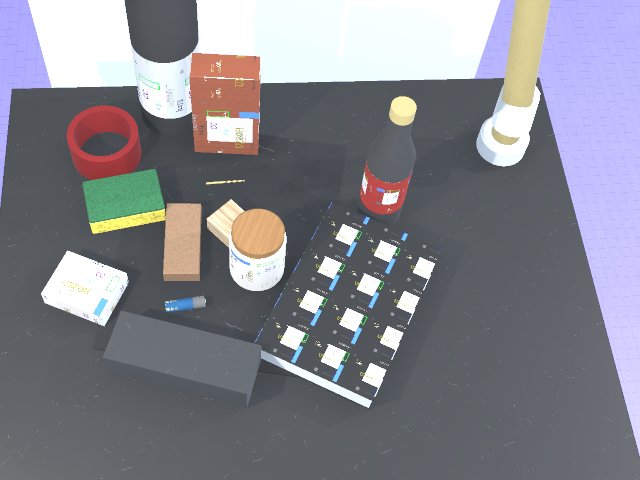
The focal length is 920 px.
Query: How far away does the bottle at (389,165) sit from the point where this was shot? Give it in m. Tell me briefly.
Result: The bottle at (389,165) is at a depth of 1.14 m.
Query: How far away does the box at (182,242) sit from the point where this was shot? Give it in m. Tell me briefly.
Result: The box at (182,242) is at a depth of 1.20 m.
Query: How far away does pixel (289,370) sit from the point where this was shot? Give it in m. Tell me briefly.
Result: Pixel (289,370) is at a depth of 1.14 m.
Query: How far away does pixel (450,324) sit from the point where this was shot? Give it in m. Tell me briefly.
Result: Pixel (450,324) is at a depth of 1.20 m.
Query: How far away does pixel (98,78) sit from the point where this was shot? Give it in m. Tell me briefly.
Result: Pixel (98,78) is at a depth of 1.72 m.
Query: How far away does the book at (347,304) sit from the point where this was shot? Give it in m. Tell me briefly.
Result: The book at (347,304) is at a depth of 1.16 m.
